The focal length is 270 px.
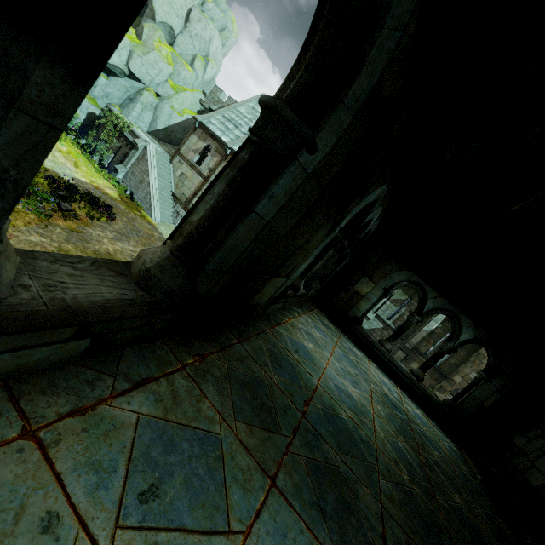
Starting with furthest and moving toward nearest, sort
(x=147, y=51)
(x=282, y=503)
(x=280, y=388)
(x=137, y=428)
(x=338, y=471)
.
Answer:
(x=147, y=51), (x=280, y=388), (x=338, y=471), (x=282, y=503), (x=137, y=428)

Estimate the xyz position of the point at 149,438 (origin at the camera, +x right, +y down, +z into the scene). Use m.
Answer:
(-0.57, 0.77, 1.27)

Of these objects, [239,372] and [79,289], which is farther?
[239,372]

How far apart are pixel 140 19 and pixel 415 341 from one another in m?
37.7

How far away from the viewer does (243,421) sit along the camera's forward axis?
5.92ft

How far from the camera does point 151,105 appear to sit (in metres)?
24.5

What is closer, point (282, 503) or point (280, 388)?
point (282, 503)

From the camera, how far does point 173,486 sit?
1.17 meters

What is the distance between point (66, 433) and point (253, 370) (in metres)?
1.50

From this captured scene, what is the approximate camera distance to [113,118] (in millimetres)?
21031

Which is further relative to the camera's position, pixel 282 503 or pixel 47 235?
pixel 47 235

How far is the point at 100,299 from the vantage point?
1188mm

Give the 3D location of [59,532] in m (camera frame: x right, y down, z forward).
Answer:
(-0.66, 0.80, 0.84)

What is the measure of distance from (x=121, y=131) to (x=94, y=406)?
25.6 m

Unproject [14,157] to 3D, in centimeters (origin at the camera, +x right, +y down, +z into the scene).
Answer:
(-60, -26, 63)

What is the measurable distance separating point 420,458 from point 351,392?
1220 millimetres

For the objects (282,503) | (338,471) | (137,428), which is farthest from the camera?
(338,471)

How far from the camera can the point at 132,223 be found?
1669 cm

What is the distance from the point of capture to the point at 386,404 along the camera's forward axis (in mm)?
4551

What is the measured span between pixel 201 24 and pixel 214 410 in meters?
34.0

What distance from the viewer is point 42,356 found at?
112cm

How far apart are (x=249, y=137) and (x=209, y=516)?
1.79 metres

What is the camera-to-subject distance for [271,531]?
1.33 m
